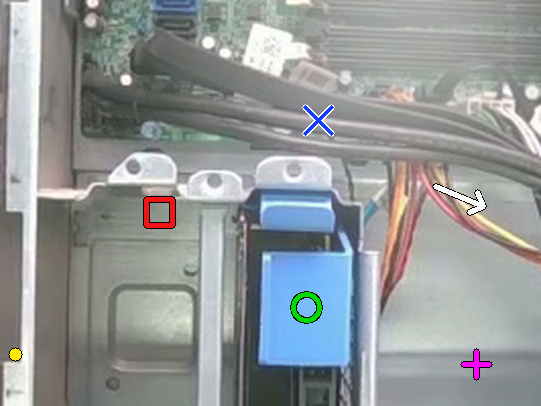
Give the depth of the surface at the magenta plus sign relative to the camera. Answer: About 34.4 cm from the camera.
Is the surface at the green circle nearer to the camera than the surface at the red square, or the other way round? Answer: Pretty sure it's the surface at the green circle.
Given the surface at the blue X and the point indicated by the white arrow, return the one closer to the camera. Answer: The surface at the blue X is nearer.
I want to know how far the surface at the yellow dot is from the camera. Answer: Maybe 17.1 cm.
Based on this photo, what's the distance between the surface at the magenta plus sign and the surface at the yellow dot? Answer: approx 22.7 cm
